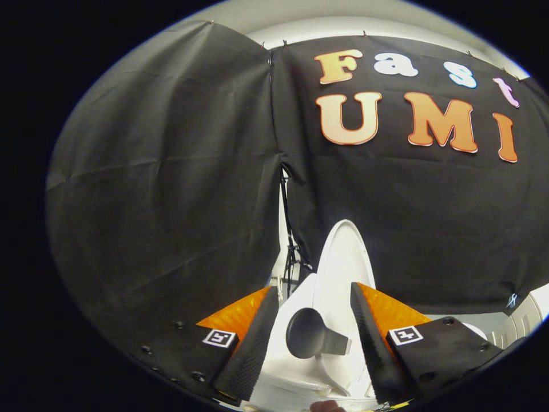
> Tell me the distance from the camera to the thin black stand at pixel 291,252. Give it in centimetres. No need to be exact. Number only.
156
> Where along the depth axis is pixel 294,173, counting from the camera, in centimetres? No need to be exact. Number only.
118
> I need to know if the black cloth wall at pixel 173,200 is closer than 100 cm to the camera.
Yes
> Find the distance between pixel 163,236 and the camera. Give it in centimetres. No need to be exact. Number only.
63
